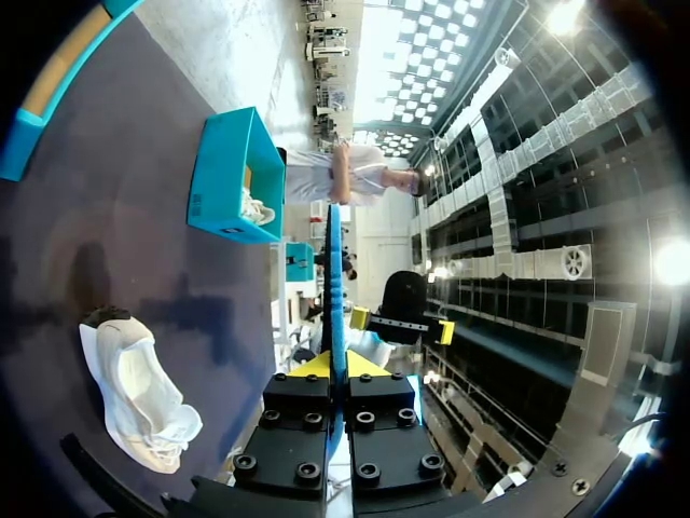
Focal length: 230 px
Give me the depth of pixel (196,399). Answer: 38.0 centimetres
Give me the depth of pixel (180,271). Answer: 39.7 centimetres
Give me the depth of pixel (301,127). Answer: 537.7 centimetres
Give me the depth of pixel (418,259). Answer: 792.1 centimetres
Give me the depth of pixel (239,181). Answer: 41.8 centimetres
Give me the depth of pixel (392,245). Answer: 785.1 centimetres
